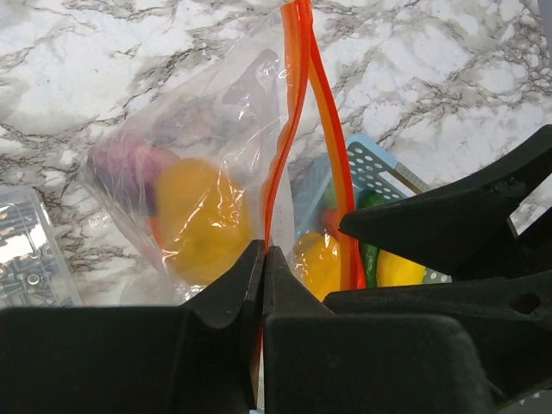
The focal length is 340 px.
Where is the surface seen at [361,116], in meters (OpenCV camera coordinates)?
(0.110, -0.125, 0.446)

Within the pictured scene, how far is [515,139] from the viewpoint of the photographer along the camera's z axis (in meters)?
0.55

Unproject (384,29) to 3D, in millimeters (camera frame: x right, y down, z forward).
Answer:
(145, -248, 458)

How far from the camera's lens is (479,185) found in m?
0.17

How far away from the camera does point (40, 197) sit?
31.8 cm

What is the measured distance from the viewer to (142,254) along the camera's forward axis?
1.146 ft

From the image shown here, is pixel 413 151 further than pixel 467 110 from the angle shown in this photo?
No

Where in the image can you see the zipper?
[298,103]

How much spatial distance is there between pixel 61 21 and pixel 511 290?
0.41 m

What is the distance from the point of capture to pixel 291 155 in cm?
40.9

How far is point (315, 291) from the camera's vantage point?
0.34 meters

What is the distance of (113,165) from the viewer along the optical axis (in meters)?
0.33

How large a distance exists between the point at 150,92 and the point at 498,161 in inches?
12.66

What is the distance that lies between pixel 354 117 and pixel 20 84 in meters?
0.36

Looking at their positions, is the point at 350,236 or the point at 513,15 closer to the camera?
the point at 350,236

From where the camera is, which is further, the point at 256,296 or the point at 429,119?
the point at 429,119

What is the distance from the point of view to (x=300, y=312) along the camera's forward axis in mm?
76

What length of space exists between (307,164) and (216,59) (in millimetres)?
159
